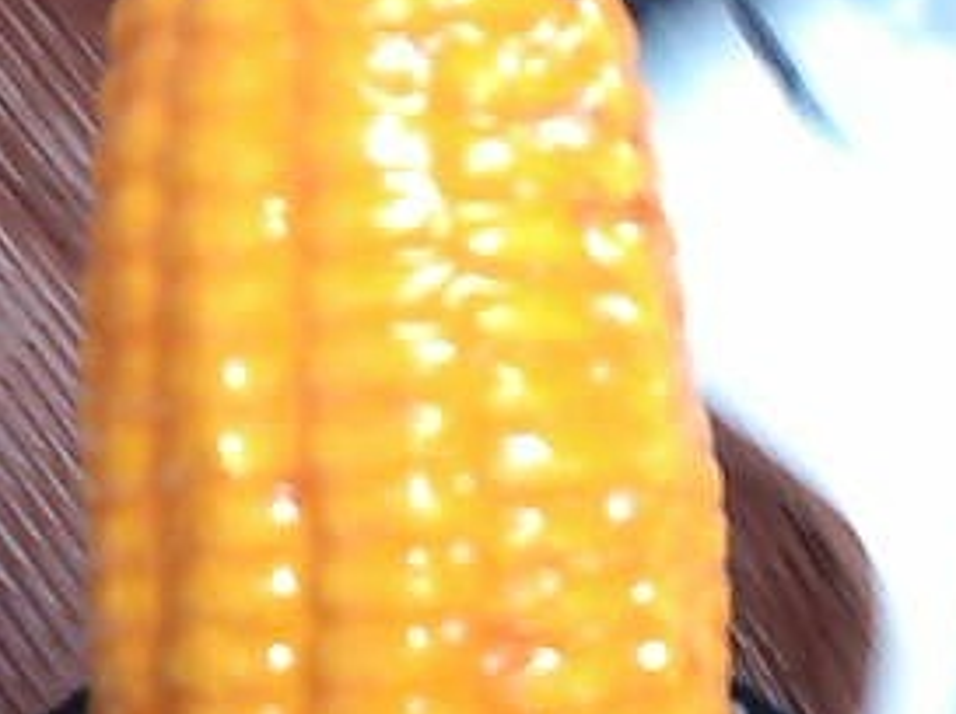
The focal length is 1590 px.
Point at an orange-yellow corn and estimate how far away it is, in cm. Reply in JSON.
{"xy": [404, 498], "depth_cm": 11.3}
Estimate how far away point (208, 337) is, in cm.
11.7
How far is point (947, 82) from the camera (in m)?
0.717
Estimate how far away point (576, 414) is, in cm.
11.7
